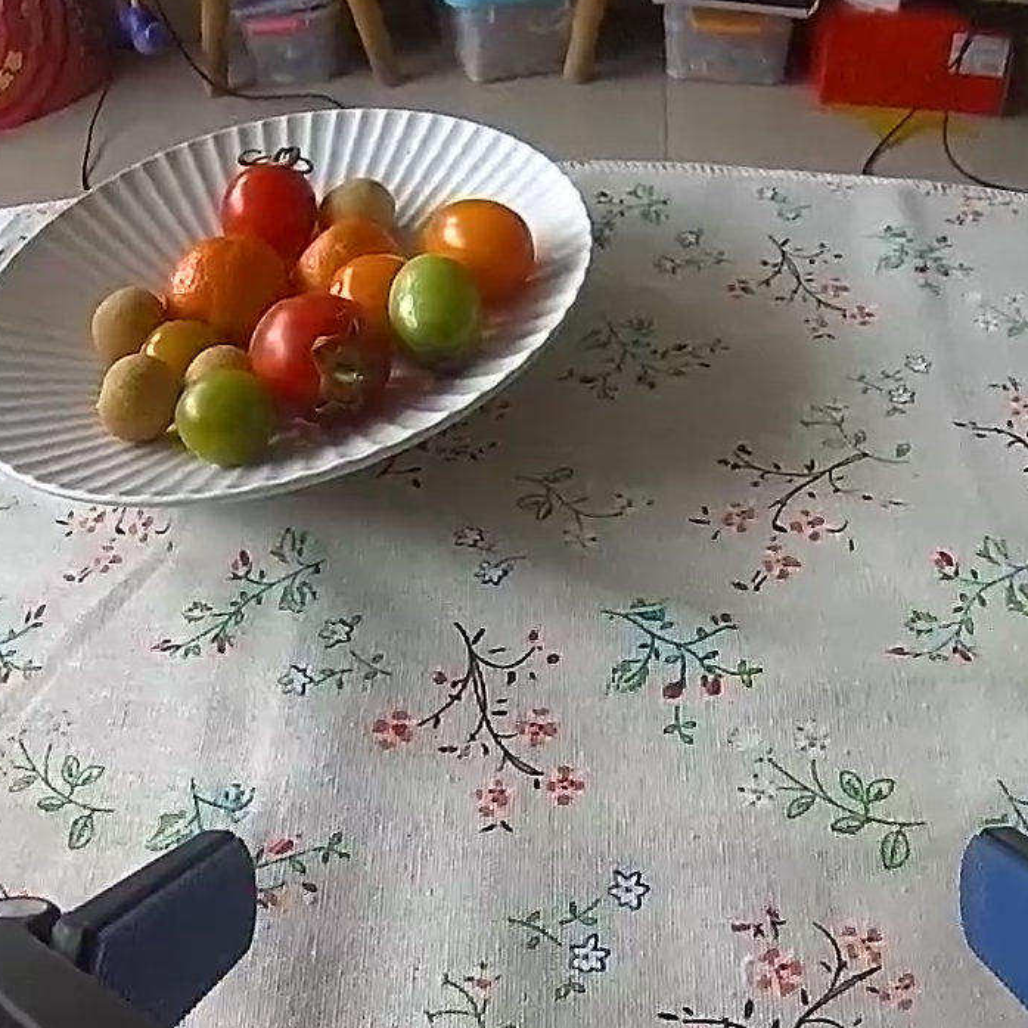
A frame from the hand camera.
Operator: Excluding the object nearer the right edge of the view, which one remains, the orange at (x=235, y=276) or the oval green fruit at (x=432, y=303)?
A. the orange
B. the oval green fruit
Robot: A. the orange
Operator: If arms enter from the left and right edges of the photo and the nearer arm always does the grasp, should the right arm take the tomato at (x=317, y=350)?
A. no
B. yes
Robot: A. no
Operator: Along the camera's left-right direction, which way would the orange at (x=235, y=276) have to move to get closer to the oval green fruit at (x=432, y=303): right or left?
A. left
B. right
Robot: B. right
